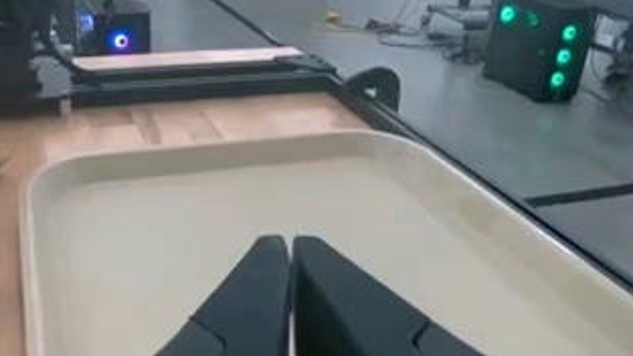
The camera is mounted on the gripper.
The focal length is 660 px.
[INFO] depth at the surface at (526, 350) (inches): 16.0
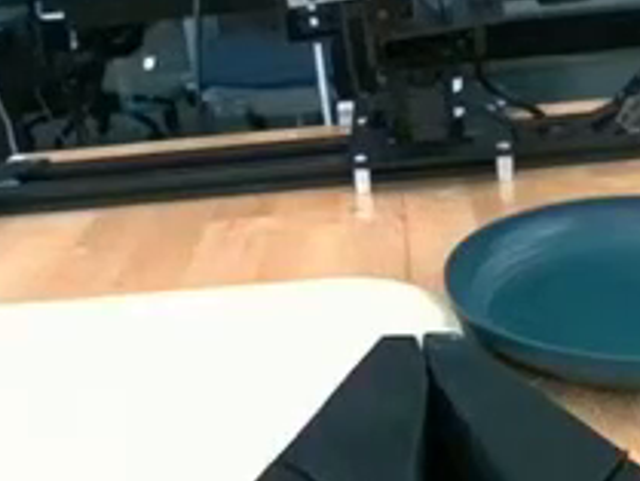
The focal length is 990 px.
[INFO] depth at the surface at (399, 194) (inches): 29.3
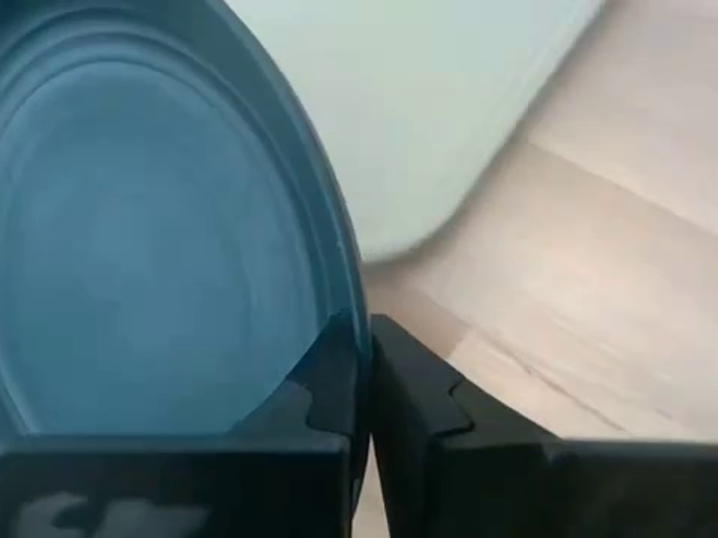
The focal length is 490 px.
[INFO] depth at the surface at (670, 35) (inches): 9.8
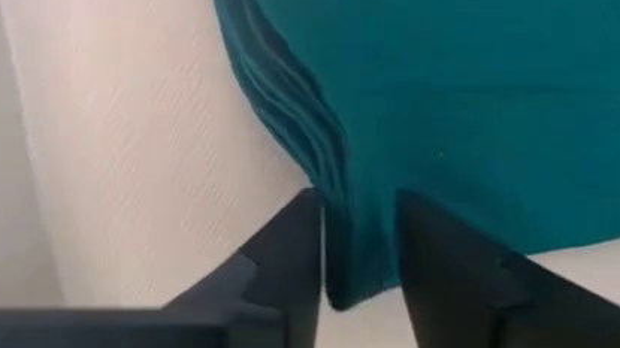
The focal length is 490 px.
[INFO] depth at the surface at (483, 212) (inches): 5.0
